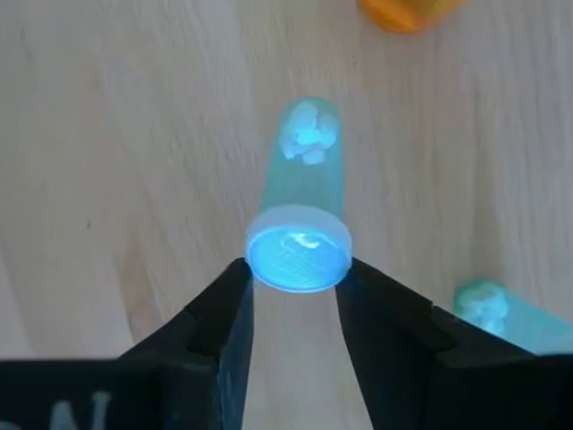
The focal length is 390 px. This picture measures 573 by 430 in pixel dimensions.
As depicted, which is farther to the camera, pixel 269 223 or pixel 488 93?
pixel 488 93

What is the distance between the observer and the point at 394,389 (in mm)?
75

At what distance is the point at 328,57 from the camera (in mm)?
148

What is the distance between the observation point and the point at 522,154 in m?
0.154

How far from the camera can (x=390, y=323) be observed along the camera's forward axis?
2.93 inches

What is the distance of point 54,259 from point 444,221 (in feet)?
0.975

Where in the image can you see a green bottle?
(302, 179)

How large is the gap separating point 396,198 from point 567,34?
0.276ft

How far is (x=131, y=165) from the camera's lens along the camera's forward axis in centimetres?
15.4

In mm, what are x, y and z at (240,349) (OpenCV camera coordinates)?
(-9, 27, 77)

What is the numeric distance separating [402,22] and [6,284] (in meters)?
0.350

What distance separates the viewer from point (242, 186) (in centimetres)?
15.5

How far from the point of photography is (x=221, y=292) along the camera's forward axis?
82 millimetres

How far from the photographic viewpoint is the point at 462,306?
0.528 ft

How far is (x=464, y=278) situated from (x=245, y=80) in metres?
0.118

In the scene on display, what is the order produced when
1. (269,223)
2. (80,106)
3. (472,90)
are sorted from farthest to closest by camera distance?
(80,106), (472,90), (269,223)

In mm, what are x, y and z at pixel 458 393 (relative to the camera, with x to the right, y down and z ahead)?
(24, 25, 55)

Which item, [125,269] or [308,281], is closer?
[308,281]
